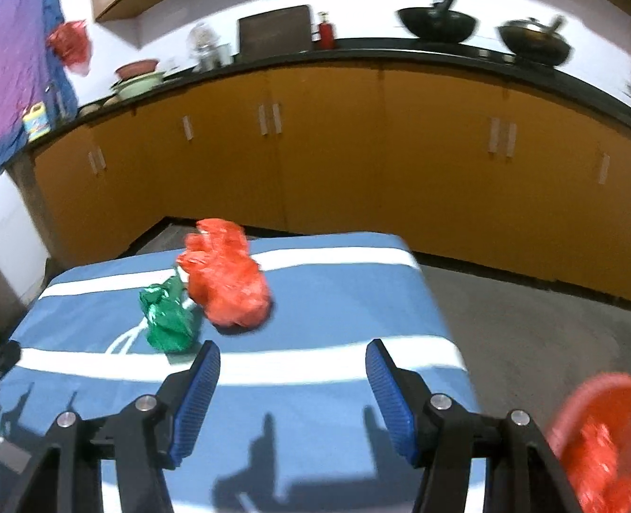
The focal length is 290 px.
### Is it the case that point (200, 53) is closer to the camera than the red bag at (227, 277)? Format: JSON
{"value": false}

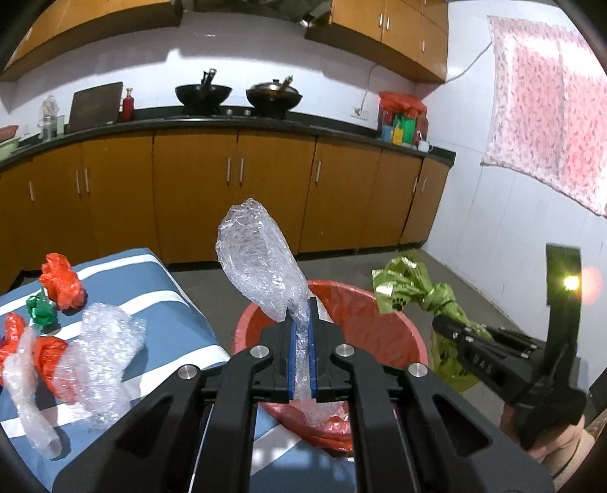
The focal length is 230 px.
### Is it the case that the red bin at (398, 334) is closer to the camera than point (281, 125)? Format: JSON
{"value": true}

